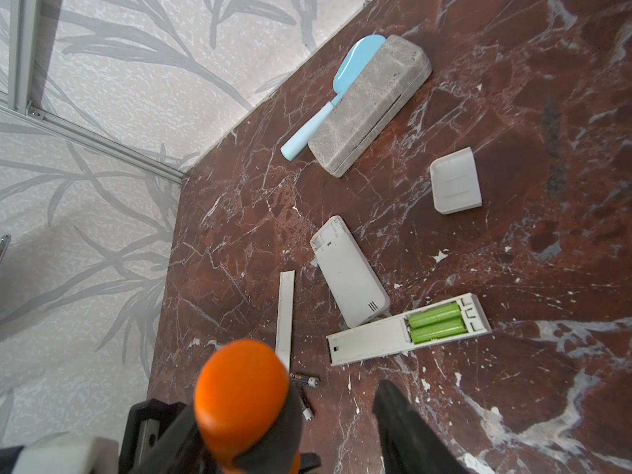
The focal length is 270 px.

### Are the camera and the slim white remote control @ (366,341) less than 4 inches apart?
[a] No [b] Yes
[a]

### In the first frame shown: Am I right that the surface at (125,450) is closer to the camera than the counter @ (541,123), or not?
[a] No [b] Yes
[b]

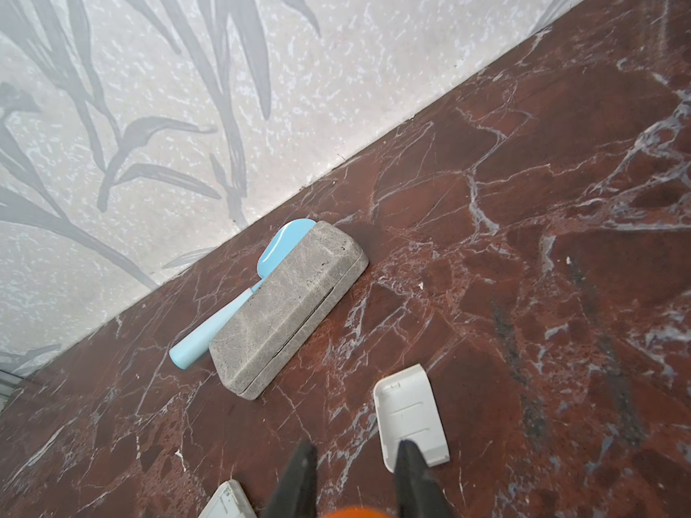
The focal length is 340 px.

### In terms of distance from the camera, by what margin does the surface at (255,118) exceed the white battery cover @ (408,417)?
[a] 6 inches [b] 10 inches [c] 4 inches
[b]

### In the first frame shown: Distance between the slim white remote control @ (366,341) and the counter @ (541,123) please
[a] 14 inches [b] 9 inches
[b]

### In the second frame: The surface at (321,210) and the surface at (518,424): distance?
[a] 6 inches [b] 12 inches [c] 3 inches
[b]

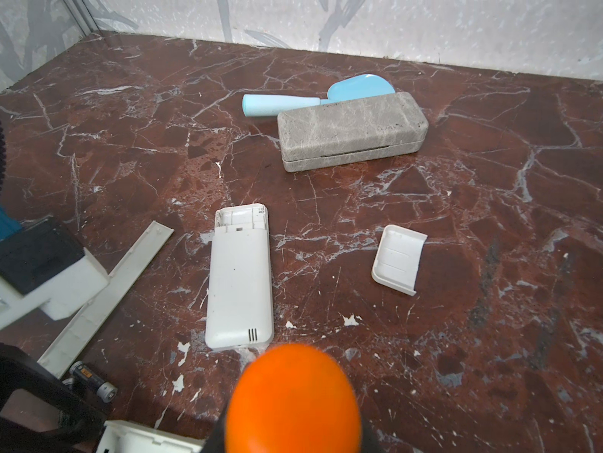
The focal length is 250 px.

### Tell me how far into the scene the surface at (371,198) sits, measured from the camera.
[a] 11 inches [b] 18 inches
[a]

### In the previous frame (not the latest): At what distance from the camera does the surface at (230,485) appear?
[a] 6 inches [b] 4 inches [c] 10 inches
[c]

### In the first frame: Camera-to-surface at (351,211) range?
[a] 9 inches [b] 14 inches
[b]

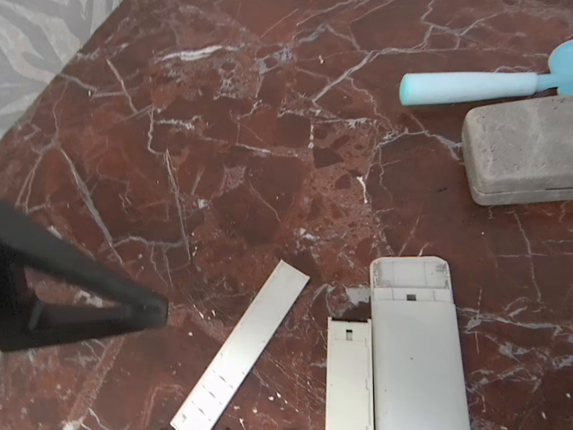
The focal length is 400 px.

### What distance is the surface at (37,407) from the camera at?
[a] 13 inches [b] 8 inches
[a]

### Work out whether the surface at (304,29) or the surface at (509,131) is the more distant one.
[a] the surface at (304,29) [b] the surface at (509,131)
[a]

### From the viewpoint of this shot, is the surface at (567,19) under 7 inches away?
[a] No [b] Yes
[a]

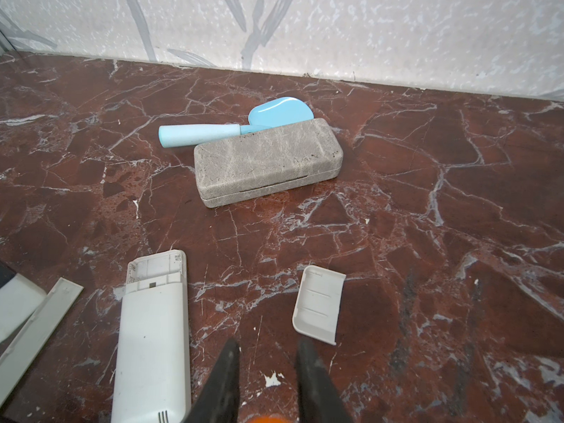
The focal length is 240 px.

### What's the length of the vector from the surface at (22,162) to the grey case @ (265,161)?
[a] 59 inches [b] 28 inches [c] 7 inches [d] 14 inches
[d]

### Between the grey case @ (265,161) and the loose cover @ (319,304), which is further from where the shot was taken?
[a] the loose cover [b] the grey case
[b]

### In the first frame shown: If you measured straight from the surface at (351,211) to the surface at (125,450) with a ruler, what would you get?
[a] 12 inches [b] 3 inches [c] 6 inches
[a]

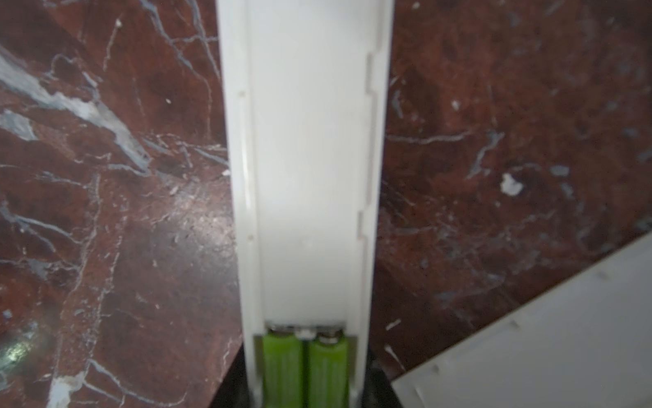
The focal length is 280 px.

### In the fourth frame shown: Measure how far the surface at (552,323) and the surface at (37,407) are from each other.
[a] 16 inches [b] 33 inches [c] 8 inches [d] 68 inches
[a]

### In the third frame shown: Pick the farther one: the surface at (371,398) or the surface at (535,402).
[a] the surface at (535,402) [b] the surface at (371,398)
[a]

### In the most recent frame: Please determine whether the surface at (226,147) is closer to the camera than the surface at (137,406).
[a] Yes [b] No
[a]

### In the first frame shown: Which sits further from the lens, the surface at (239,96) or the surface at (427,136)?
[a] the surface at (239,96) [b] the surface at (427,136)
[a]

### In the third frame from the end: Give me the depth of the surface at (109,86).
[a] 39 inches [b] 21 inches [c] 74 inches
[b]

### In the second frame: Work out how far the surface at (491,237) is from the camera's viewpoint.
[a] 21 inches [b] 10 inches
[b]

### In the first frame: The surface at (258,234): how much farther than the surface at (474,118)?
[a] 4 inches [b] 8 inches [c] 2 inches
[b]

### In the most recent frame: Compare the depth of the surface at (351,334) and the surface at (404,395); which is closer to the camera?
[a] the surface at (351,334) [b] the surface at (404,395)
[a]

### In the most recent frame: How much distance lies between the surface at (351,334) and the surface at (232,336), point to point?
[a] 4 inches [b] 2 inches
[b]

